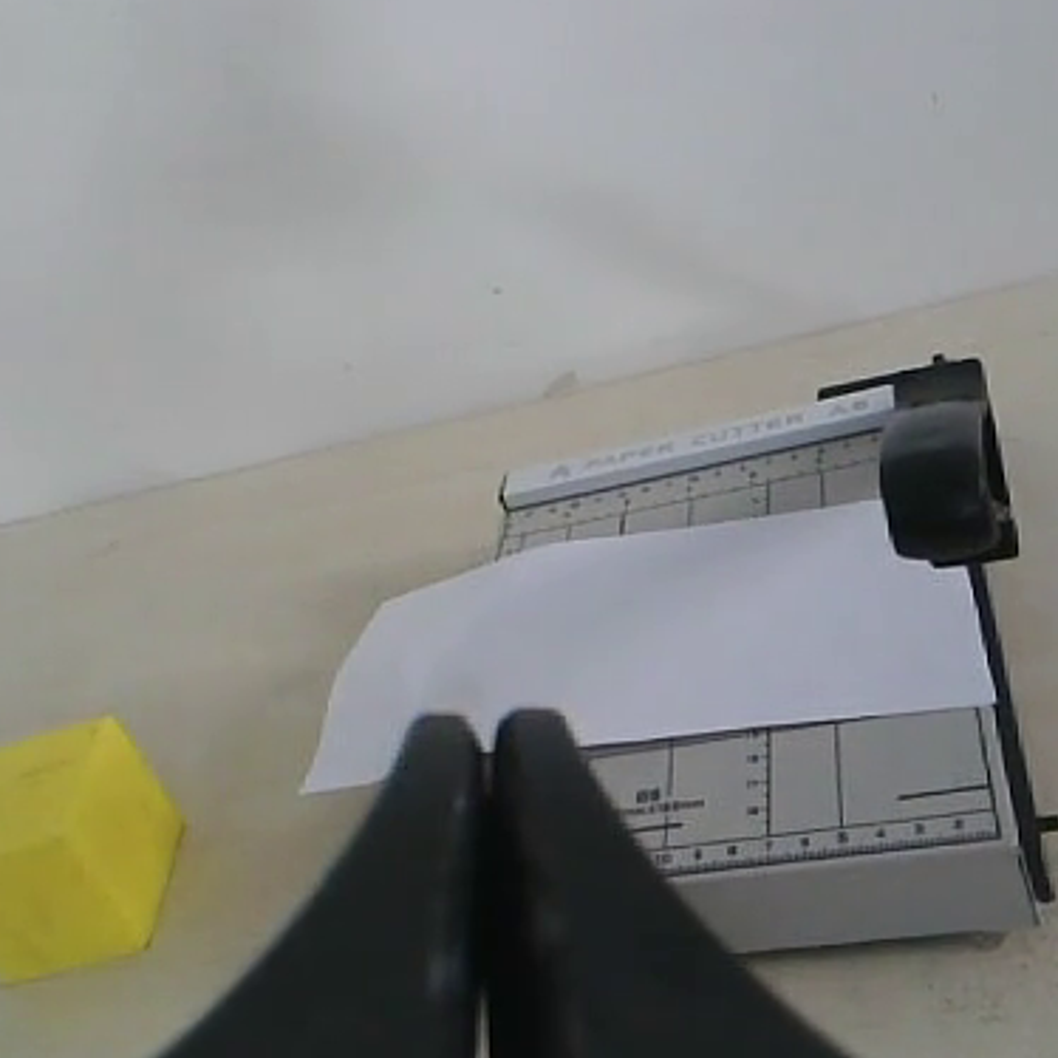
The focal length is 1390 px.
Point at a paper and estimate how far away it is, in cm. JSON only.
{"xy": [790, 618], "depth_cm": 45.3}
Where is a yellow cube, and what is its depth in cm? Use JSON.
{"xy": [55, 844], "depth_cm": 47.4}
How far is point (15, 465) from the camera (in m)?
0.847
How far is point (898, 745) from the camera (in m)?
0.391
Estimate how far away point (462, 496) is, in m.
0.688
